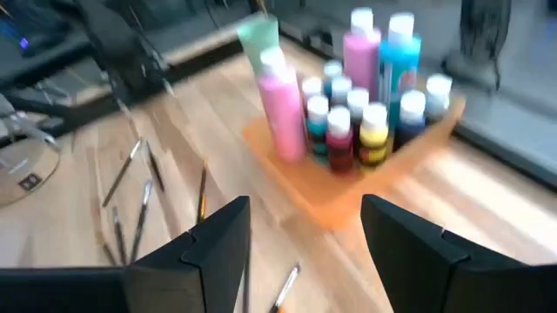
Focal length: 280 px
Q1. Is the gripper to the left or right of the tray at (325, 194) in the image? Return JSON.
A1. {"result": "left"}

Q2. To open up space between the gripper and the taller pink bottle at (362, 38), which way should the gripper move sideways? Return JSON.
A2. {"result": "left"}

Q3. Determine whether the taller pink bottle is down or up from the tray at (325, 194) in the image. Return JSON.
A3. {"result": "up"}

